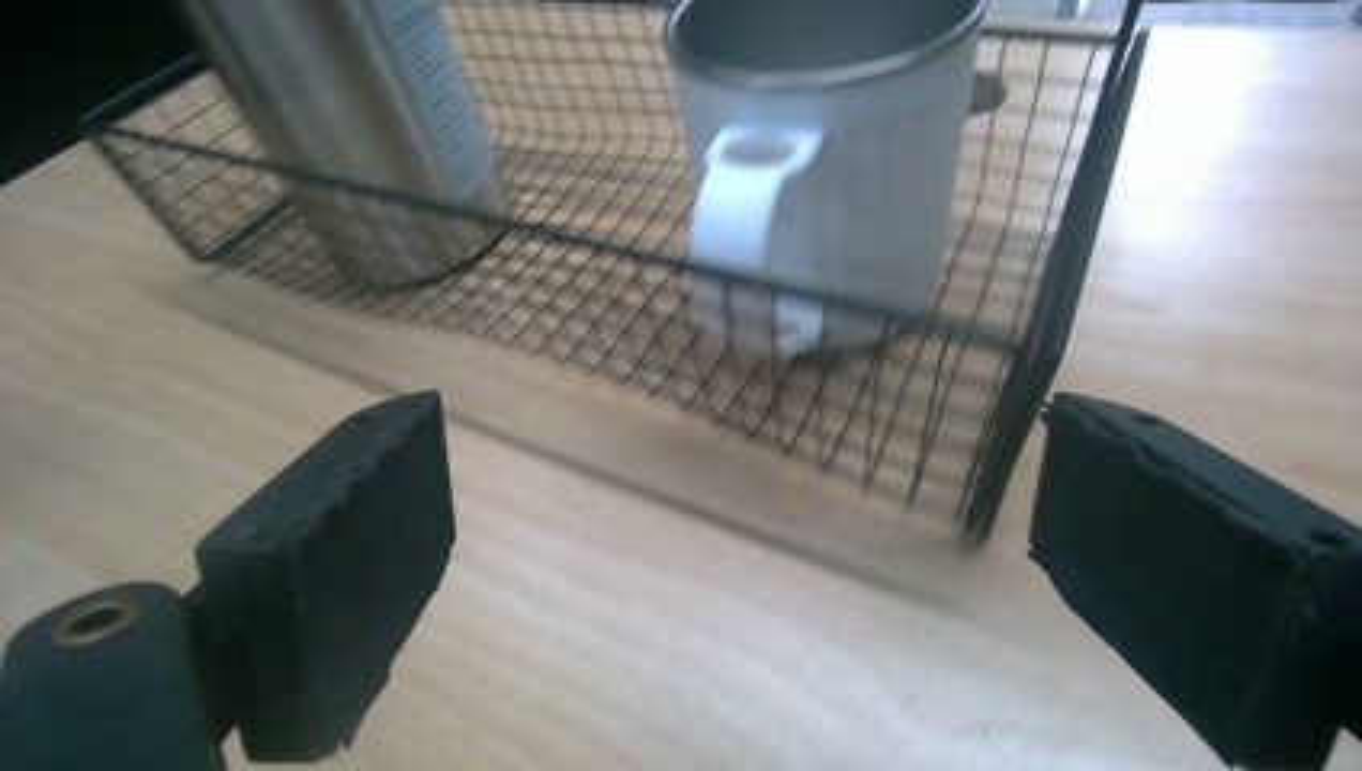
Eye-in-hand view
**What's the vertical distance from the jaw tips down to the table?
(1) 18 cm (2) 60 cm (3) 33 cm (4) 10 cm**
4

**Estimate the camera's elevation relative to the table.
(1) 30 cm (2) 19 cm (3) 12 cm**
2

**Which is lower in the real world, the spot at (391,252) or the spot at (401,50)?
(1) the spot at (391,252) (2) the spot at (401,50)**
1

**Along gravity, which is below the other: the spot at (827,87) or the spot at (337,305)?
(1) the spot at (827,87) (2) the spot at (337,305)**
2

